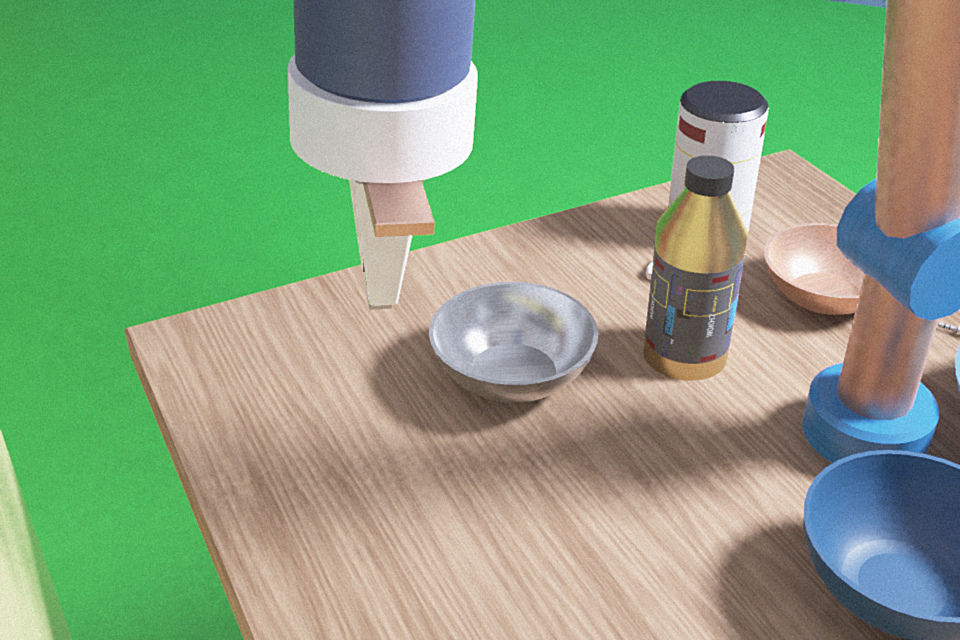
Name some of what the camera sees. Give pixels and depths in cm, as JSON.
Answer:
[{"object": "bottle", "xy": [696, 275], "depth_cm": 73.5}]

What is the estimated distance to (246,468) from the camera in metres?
0.719

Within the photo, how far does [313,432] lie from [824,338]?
0.371 m

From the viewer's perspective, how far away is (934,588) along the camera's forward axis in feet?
2.090

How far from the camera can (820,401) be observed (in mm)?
717

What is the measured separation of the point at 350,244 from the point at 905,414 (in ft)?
6.321

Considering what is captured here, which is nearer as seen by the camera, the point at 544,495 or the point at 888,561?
the point at 888,561

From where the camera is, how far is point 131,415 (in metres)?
2.084

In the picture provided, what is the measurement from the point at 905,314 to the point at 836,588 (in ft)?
0.543

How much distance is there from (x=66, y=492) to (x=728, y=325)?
1.474m

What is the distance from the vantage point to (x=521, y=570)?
2.142 feet

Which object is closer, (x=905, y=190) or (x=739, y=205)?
(x=905, y=190)

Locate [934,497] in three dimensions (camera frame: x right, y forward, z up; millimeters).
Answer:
(263, 660, -103)

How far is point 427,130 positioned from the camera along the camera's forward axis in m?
0.436

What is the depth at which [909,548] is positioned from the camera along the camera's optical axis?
2.163 ft

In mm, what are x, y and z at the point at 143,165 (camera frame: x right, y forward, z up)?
(-832, 2824, 382)

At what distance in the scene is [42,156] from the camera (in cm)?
286.1

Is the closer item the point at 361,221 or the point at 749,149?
the point at 361,221
